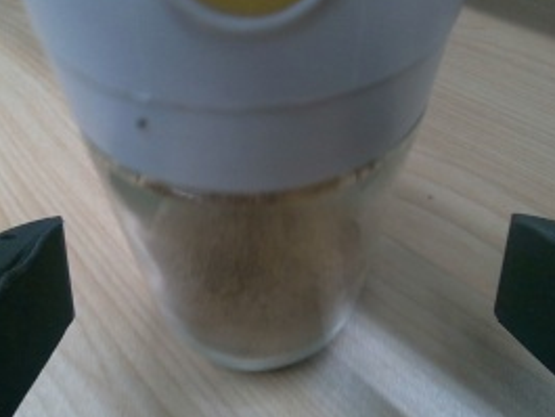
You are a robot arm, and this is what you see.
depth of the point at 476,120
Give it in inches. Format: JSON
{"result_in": 7.6}

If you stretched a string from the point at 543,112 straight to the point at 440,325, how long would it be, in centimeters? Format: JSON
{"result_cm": 11.5}

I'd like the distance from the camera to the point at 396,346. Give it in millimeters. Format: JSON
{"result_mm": 133}

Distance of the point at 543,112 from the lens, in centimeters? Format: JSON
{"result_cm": 19.7}

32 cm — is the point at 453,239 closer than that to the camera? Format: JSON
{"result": true}

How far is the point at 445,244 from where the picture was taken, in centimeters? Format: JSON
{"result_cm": 15.5}

